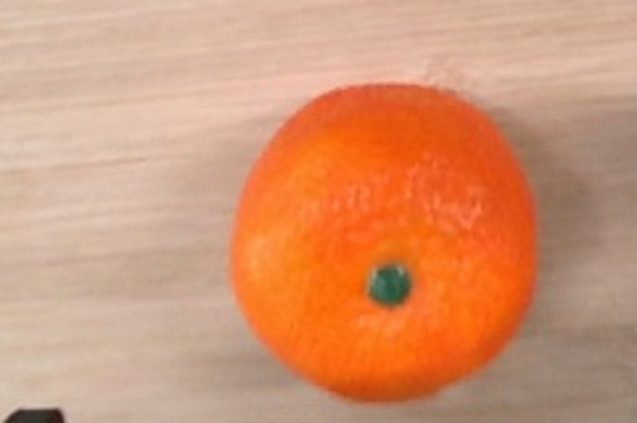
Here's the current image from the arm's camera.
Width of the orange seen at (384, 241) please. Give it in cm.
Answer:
6.5
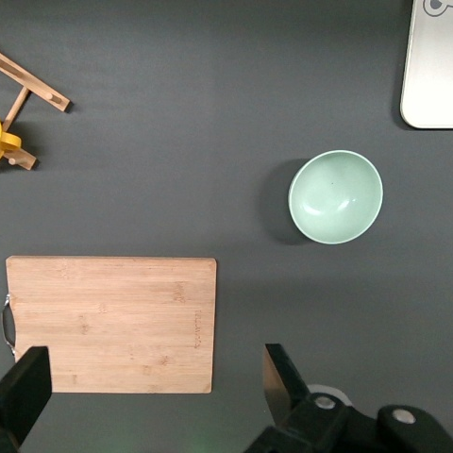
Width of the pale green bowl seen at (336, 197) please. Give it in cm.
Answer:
13.2
